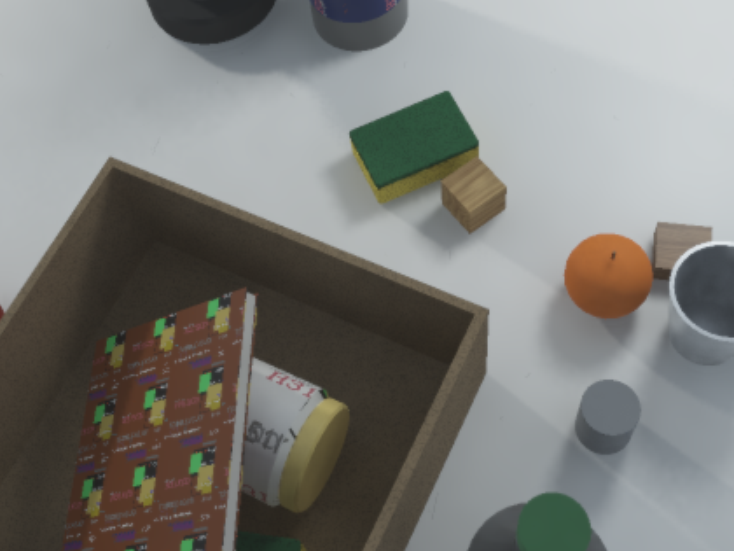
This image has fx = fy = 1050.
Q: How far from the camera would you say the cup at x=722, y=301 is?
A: approximately 79.2 centimeters
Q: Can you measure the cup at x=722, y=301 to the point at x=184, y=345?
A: approximately 39.7 centimeters
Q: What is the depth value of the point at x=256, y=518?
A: approximately 75.9 centimeters
